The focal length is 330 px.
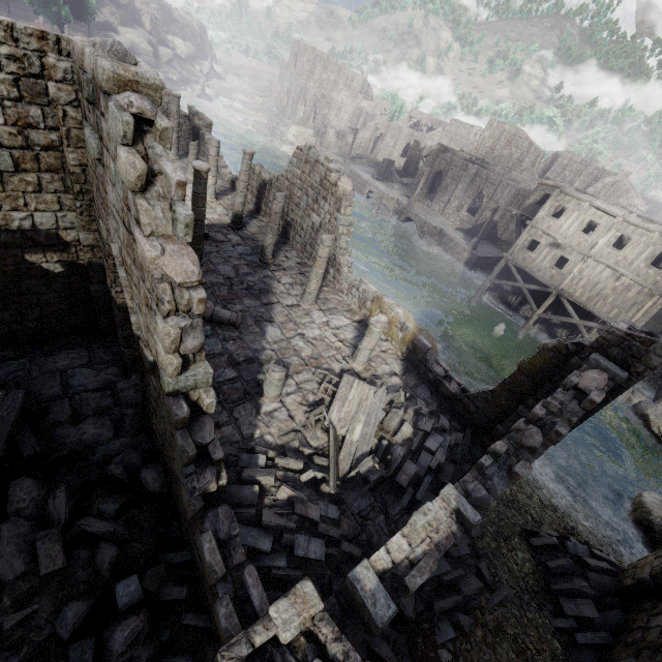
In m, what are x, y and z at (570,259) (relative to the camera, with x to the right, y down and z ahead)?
(17.11, -5.14, 23.66)

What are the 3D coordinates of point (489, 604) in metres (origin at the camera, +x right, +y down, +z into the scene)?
(3.95, 6.81, 8.23)

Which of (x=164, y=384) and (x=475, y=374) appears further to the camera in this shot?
(x=475, y=374)

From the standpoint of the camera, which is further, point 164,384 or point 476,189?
point 476,189

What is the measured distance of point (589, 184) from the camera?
5409cm

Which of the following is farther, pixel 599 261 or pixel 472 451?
pixel 599 261

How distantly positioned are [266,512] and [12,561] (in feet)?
12.9

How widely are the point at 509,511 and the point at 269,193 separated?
750 inches

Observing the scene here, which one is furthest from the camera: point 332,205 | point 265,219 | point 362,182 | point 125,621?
point 362,182

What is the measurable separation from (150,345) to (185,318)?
4.04ft

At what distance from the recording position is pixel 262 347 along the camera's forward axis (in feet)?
38.0

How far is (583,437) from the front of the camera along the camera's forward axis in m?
19.0

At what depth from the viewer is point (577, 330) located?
25578 mm

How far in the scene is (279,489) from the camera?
7215mm

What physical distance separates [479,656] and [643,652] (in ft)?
11.4

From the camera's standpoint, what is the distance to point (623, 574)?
9844 mm

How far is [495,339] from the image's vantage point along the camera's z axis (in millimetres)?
25359

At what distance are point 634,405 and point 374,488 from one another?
22.8 m

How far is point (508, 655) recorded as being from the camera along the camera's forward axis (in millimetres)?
7469

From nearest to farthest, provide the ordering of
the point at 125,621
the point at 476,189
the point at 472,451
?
the point at 125,621 < the point at 472,451 < the point at 476,189

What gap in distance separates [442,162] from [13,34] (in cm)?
4492

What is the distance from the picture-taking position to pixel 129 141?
4.66 metres

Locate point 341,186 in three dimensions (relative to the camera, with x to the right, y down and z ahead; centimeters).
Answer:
(49, -645, 1480)
